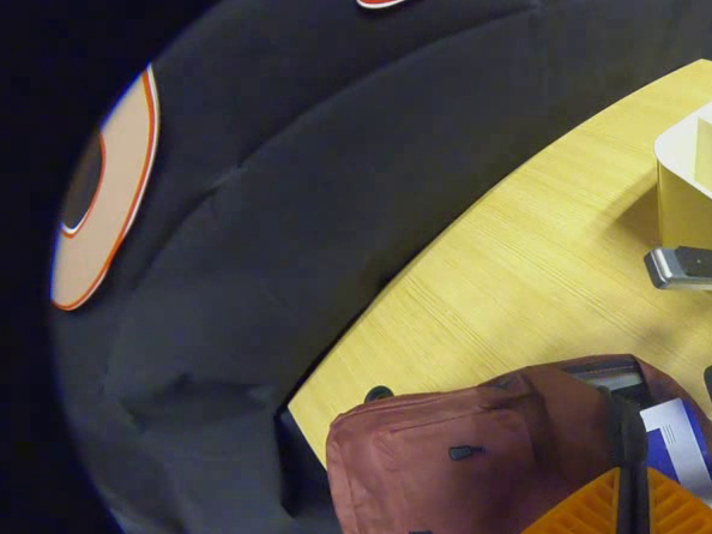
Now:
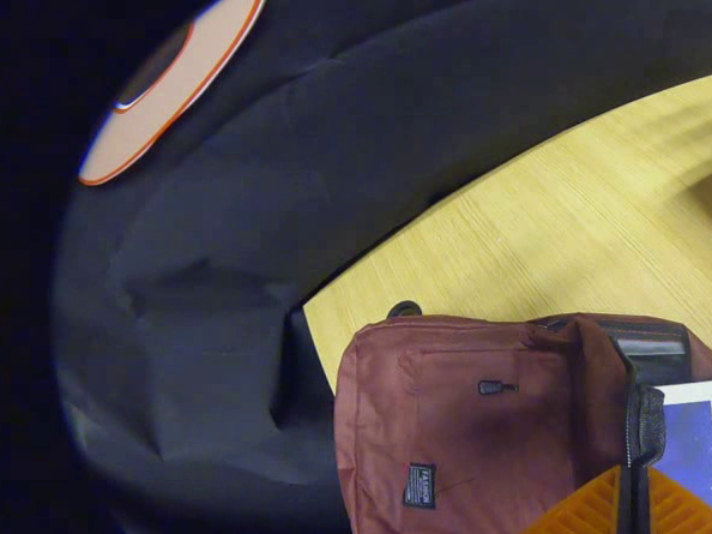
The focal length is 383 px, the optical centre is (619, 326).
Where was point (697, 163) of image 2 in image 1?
[620, 193]
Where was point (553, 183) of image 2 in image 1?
[486, 244]
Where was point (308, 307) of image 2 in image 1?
[292, 407]
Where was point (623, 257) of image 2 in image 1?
[567, 302]
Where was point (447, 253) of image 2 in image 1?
[405, 334]
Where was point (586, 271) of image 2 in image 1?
[535, 324]
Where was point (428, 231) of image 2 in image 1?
[383, 313]
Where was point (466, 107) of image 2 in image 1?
[382, 191]
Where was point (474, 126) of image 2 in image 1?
[395, 207]
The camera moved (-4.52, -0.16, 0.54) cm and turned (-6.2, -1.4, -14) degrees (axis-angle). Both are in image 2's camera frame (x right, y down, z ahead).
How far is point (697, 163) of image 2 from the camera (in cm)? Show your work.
Match in image 1: (620, 193)
Lens distortion: too large to triangulate
Estimated depth ≈ 53.5 cm
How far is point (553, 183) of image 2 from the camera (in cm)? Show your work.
Match in image 1: (486, 244)
Lens distortion: too large to triangulate
Estimated depth ≈ 53.2 cm
